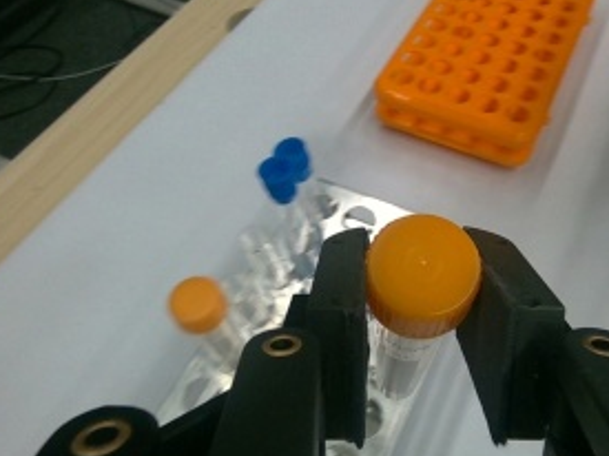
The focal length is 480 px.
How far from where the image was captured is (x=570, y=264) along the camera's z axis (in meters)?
0.306

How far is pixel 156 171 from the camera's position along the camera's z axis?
1.323 feet

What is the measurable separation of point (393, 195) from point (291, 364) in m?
0.301

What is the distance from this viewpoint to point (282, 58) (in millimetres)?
455

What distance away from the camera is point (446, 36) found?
370 mm

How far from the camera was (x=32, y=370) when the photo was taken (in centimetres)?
32.9

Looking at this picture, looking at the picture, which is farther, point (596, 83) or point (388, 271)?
point (596, 83)

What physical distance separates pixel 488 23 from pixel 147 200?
12.03 inches

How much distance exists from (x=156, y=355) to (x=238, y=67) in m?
0.268

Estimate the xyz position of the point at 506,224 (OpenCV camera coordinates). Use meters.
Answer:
(0.145, -0.002, 0.330)

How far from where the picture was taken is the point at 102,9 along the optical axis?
1.738 meters

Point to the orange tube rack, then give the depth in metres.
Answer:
(494, 47), 0.357 metres

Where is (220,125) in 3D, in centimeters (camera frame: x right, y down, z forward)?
(-7.0, -8.7, 42.1)

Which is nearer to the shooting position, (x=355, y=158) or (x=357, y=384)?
(x=357, y=384)

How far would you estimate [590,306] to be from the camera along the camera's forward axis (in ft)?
0.950

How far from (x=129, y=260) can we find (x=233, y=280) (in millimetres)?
80

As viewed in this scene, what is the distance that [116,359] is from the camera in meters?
0.324

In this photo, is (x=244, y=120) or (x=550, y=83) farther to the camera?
(x=244, y=120)
